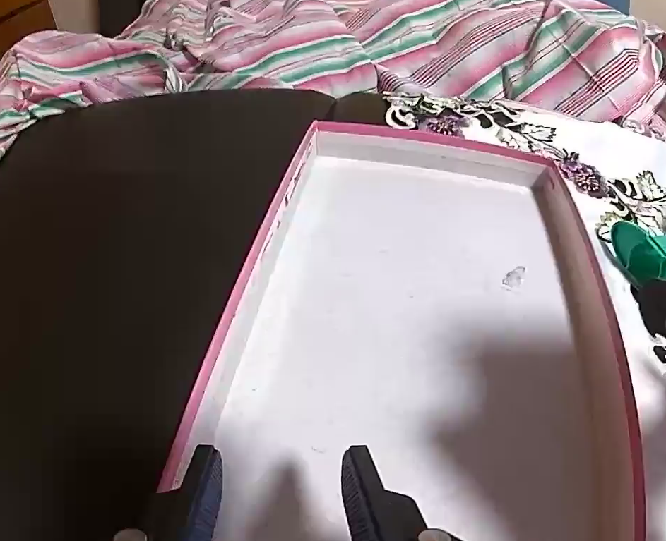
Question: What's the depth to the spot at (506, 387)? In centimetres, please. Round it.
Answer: 20 centimetres.

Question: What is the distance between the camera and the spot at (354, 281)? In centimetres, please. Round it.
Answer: 24 centimetres.

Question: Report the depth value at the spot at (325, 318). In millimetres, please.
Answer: 222 millimetres.

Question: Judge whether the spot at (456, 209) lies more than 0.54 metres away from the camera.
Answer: No.

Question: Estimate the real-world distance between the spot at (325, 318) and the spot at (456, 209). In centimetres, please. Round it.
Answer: 13 centimetres.

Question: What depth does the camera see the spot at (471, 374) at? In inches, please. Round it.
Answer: 8 inches.

